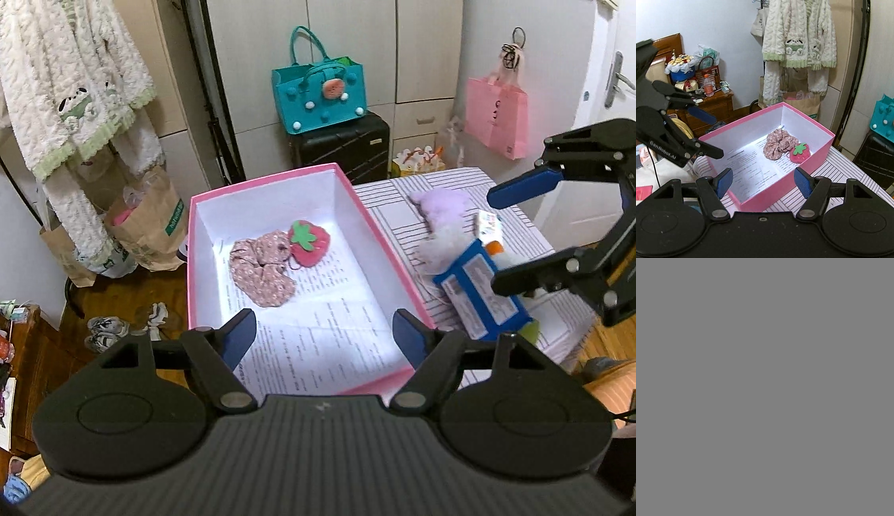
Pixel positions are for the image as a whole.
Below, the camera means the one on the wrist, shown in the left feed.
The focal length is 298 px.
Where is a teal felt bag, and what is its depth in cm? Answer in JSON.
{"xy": [320, 97], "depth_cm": 87.1}
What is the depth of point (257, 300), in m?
0.367
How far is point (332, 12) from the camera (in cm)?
80.4
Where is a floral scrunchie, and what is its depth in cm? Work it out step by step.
Position in the image: (263, 268)
Opposite edges: (256, 237), (266, 308)
Size in pixels = √((266 - 256)² + (308 - 237)²) = 72 px
Actual size ≈ 9.7 cm
Depth = focal length · actual size / size in pixels = 298 · 9.7 / 72 = 40.1 cm
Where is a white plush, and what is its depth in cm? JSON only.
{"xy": [441, 248], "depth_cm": 37.2}
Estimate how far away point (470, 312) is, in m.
0.321
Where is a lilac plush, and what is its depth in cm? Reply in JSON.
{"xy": [439, 207], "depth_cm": 43.8}
